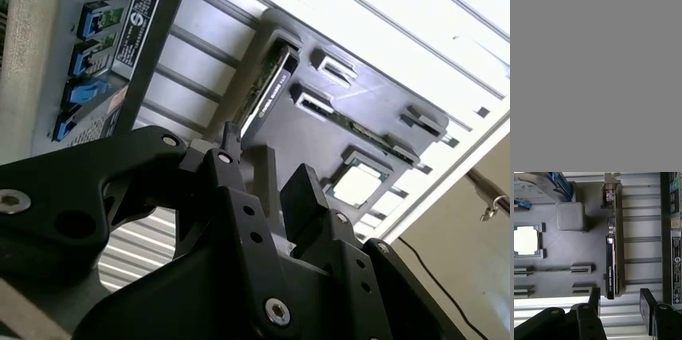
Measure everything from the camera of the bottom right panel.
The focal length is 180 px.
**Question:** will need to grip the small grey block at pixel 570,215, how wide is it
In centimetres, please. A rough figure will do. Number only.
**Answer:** 3

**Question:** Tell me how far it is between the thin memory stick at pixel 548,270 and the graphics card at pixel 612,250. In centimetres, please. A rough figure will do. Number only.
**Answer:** 14

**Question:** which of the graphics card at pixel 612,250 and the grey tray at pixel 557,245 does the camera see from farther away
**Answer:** grey tray

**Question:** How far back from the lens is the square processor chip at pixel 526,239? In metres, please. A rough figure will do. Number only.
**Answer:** 0.31

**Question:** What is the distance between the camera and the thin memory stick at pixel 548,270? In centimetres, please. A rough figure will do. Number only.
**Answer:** 33

